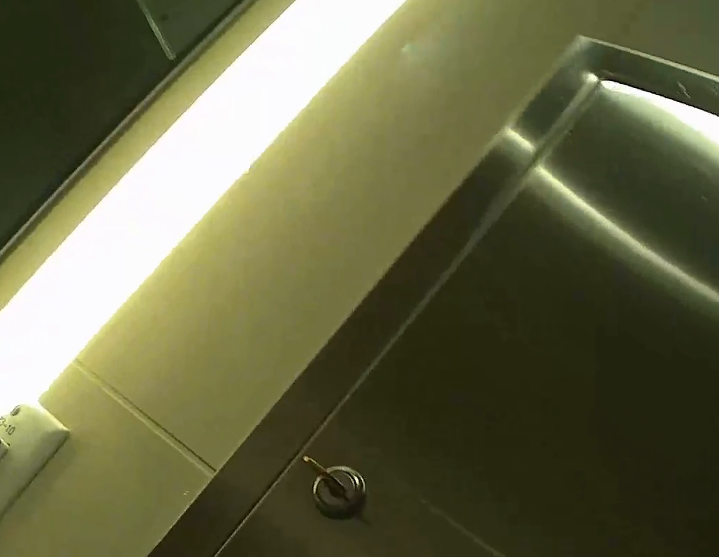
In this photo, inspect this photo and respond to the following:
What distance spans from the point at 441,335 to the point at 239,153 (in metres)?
0.18

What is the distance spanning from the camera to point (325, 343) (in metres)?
0.32

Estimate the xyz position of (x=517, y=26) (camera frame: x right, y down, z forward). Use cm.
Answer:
(9.2, -14.7, 42.4)

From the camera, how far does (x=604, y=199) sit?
330 mm

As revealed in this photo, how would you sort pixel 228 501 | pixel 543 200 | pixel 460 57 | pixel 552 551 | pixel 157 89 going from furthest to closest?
pixel 460 57 → pixel 157 89 → pixel 543 200 → pixel 228 501 → pixel 552 551

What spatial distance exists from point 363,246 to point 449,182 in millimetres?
55

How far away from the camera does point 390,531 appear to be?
0.842 ft

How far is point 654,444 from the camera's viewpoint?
25.7 centimetres

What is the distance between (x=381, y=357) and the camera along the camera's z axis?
30.6 cm

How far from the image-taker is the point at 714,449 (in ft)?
0.83

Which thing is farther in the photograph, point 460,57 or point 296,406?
point 460,57

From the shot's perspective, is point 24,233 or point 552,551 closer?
point 552,551

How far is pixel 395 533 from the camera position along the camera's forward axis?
256 mm

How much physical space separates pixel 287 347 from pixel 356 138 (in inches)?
5.36

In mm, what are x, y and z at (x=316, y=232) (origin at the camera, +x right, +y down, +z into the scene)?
(-21, -26, 364)

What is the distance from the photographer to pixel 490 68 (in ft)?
1.34

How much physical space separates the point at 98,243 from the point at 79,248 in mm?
13

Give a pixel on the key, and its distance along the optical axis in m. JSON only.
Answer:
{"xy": [329, 481], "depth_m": 0.272}
